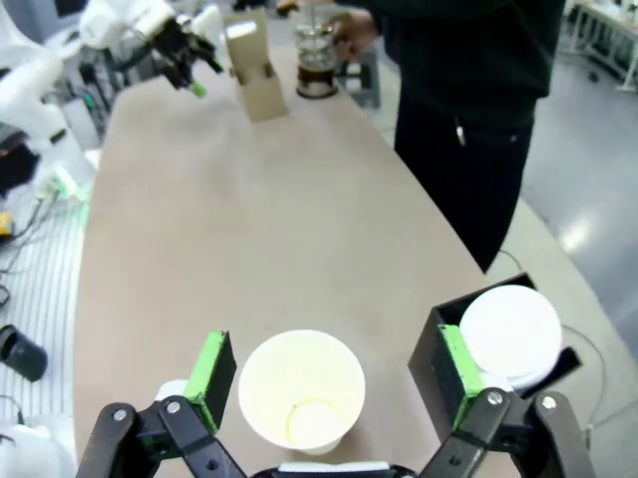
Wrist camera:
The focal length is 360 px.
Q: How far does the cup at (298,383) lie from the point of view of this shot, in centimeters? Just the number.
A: 30.3
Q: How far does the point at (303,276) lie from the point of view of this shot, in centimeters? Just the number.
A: 49.4
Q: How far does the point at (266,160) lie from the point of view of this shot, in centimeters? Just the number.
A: 65.9
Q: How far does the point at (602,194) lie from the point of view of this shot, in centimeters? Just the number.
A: 179.1
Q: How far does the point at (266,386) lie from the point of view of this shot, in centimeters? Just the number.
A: 27.1
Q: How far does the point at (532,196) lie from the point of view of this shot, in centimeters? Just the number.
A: 180.0
